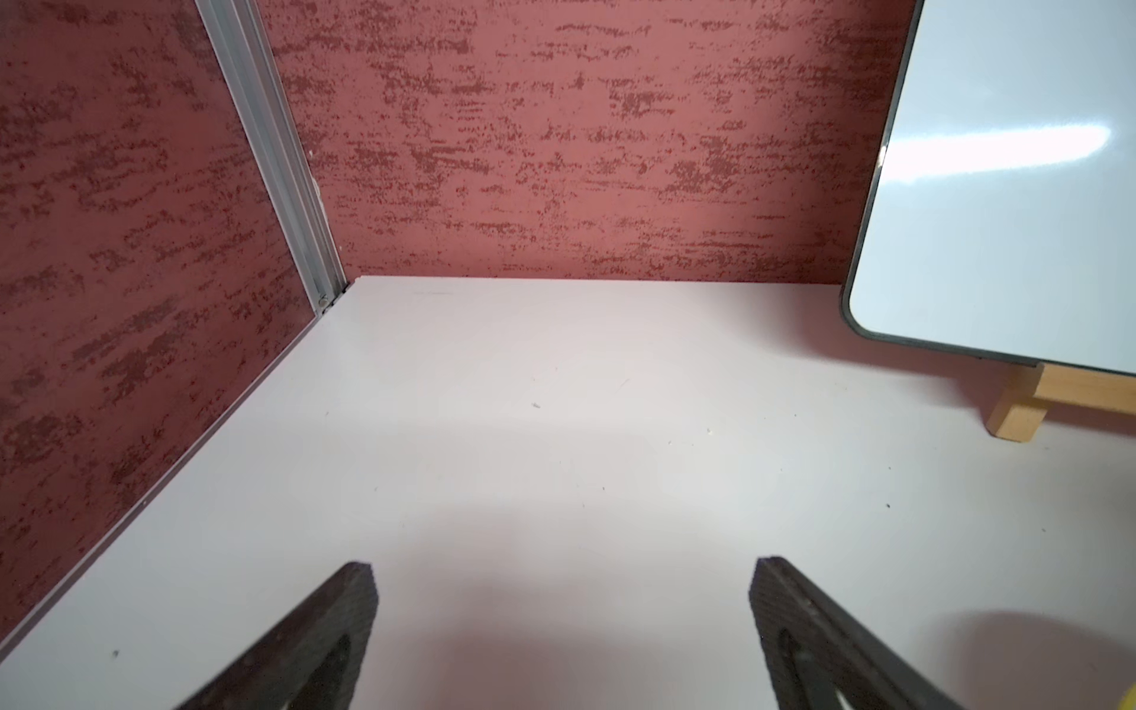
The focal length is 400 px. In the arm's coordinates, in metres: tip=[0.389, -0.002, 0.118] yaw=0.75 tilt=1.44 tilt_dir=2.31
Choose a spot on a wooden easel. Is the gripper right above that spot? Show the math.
Wooden easel: pixel (1012, 425)
Where the gripper would land: below the picture
Offset right in the picture ≈ 0.305 m
Offset up in the picture ≈ 0.145 m
Picture right, in the arm's axes = (cos(yaw), sin(yaw)) = (cos(0.75), sin(0.75)) = (0.732, 0.682)
Picture up, in the arm's axes = (-sin(yaw), cos(yaw)) = (-0.682, 0.732)
Move = offset right * picture right + offset up * picture up = 0.305 * (0.732, 0.682) + 0.145 * (-0.682, 0.732) = (0.124, 0.314) m
Target = tip + move = (0.389, -0.002) + (0.124, 0.314) = (0.513, 0.312) m
Distance to move = sqrt(0.124^2 + 0.314^2) = 0.338 m
Lined up (within 0.02 m)? 0.338 >= 0.02, so no
